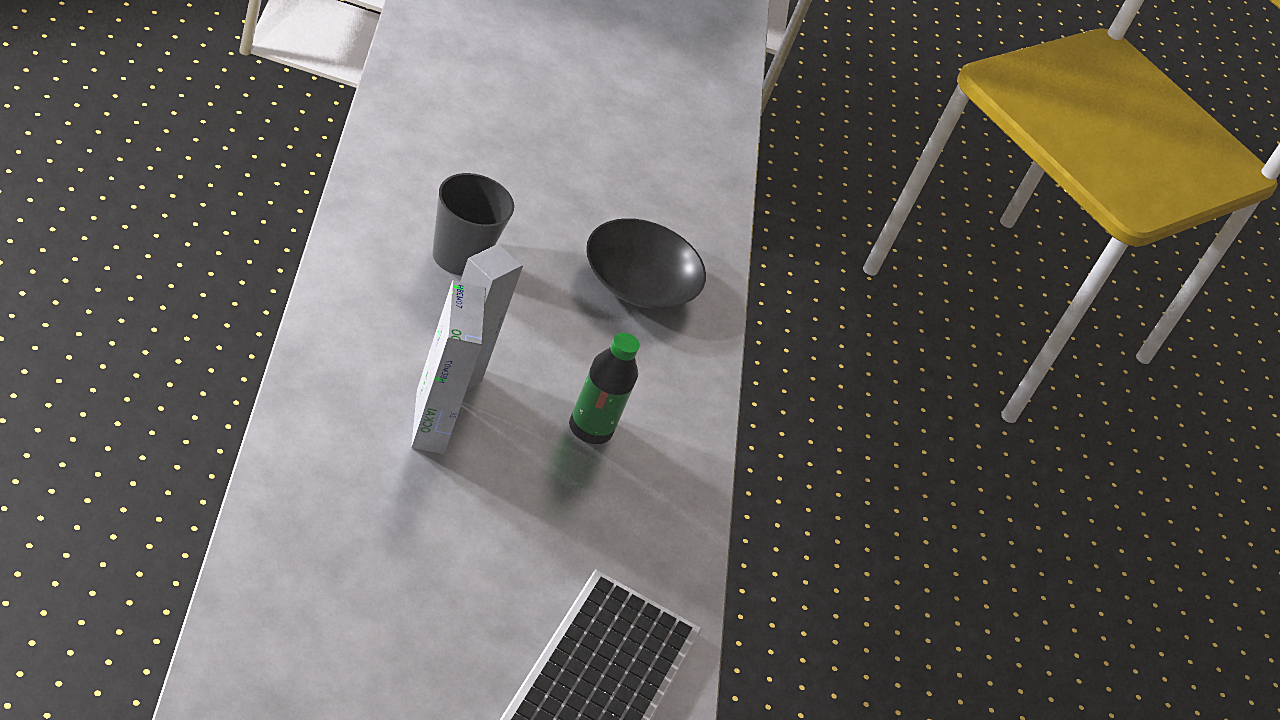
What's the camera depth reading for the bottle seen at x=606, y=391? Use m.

2.2

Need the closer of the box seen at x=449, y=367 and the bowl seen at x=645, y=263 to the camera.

box

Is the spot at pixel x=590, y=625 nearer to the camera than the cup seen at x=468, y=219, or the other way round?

spot at pixel x=590, y=625

